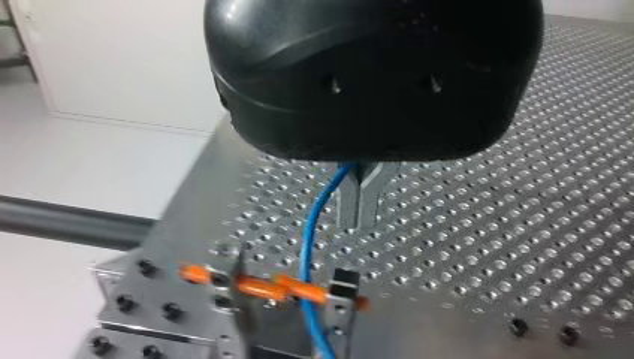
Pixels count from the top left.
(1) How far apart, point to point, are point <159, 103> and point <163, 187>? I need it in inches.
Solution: Approx. 13.9 inches.
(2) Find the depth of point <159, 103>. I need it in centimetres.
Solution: Approx. 162.2 centimetres.
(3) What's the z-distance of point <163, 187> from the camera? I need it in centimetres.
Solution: Approx. 144.9 centimetres.
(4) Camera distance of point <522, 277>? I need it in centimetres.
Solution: Approx. 32.1 centimetres.
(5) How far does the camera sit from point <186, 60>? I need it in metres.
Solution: Approx. 1.488 metres.
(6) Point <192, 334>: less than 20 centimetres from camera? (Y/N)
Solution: N.
